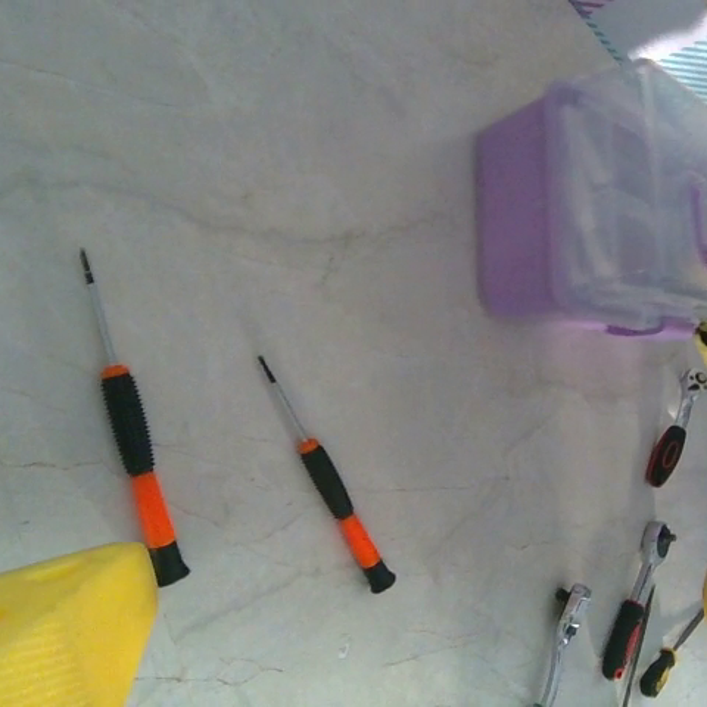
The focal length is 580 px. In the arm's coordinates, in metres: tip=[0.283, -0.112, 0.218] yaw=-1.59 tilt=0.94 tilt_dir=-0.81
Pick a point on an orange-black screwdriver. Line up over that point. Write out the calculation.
Orange-black screwdriver: at (120, 391)
Going straight down, the gripper lands at: (86, 495)
Gap right in the image ≈ 0.006 m
Gap up in the image ≈ 0.042 m
Image right, in the arm's axes = (cos(yaw), sin(yaw)) = (cos(-1.59), sin(-1.59)) = (-0.019, -1.000)
Image up, in the arm's axes = (-sin(yaw), cos(yaw)) = (1.000, -0.019)
Move = gap right × image right + gap up × image up = 0.006 × (-0.019, -1.000) + 0.042 × (1.000, -0.019) = (0.042, -0.007) m
Target = tip + move = (0.283, -0.112) + (0.042, -0.007) = (0.325, -0.119) m
Length of the move = √(0.042² + (-0.007)²) = 0.043 m
Lined up before the move (within 0.02 m)? 0.043 ≥ 0.02, so no
